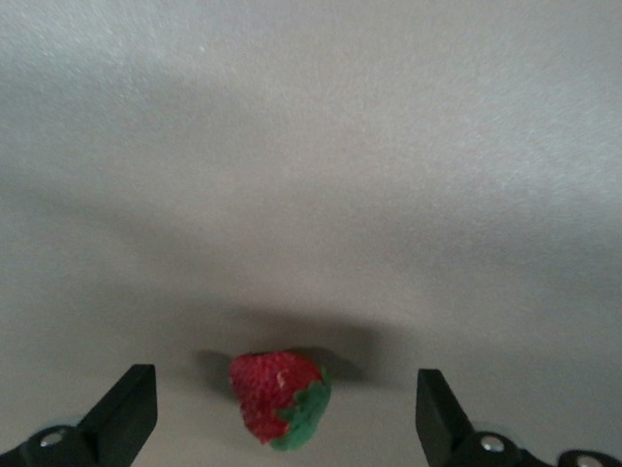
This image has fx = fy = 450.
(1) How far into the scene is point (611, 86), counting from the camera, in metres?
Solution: About 0.142m.
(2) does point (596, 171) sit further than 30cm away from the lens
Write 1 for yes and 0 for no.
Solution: 0
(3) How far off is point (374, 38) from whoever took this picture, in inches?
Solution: About 5.5in.
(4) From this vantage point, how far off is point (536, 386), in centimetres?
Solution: About 16.4cm.
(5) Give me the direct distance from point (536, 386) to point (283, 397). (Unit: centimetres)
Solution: About 9.5cm.
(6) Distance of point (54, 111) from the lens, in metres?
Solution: About 0.143m.
